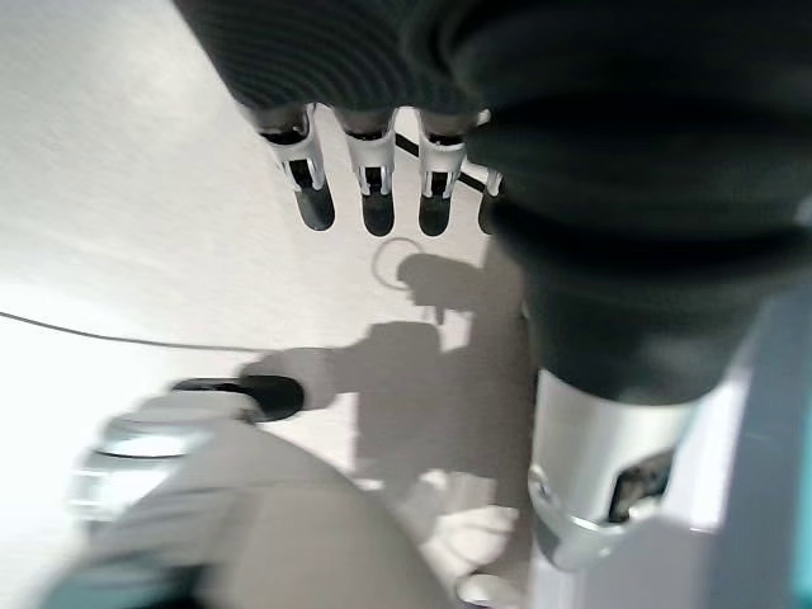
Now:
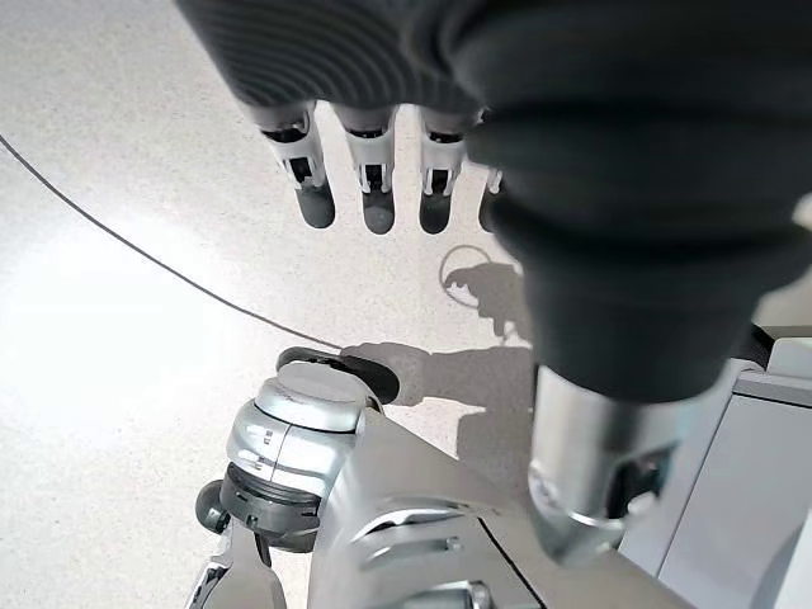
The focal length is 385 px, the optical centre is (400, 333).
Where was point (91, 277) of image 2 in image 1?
out of view
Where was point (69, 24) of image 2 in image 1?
out of view
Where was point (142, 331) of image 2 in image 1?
out of view
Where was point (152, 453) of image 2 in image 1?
[23, 533]
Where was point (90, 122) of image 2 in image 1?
out of view
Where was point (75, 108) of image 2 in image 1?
out of view
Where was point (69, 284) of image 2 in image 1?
out of view
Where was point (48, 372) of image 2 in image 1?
out of view
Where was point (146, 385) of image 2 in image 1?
out of view
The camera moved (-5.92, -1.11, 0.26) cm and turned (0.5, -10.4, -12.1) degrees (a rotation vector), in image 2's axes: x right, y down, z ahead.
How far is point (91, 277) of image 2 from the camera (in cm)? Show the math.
Match in image 1: out of view, so can't triangulate
Estimated depth ≈ 53.0 cm
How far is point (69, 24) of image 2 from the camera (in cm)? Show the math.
Match in image 1: out of view, so can't triangulate
Estimated depth ≈ 53.5 cm
